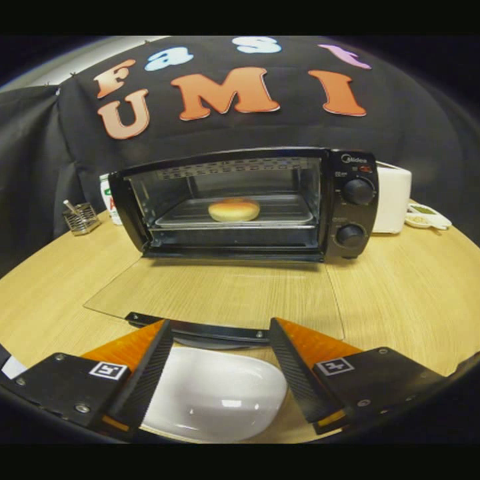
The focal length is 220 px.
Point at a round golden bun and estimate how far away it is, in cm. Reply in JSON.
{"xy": [234, 209], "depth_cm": 31.1}
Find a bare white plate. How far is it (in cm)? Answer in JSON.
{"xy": [213, 393], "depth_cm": 15.2}
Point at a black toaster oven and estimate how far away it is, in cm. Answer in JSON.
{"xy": [353, 200], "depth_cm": 21.0}
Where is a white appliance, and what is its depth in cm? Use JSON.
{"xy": [393, 197], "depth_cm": 29.0}
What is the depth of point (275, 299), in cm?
25.6
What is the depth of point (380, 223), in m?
0.323
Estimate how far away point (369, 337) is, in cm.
17.1
